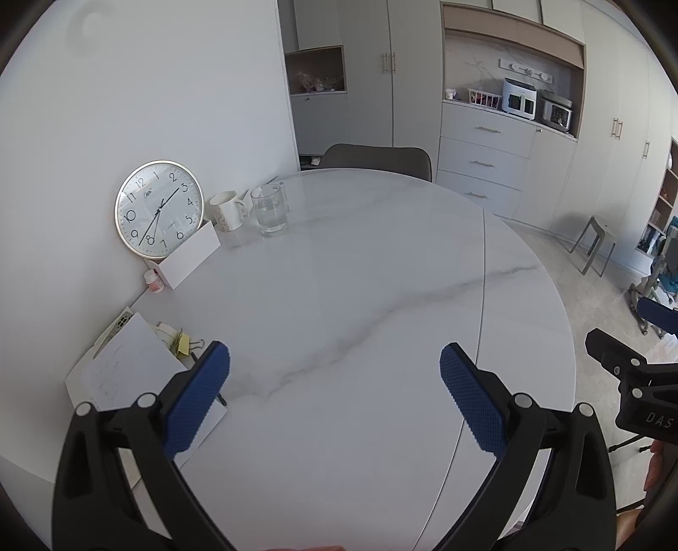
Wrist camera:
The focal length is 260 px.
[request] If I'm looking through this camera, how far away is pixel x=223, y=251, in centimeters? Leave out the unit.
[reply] 64.3
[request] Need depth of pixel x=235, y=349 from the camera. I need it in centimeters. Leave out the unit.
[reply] 43.0
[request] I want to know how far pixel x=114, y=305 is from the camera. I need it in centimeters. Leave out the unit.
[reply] 48.3
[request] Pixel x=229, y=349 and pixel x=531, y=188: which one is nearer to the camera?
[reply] pixel x=229, y=349
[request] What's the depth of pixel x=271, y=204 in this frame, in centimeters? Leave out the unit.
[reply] 62.1
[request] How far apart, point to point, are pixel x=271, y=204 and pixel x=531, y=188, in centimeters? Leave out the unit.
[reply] 213.0
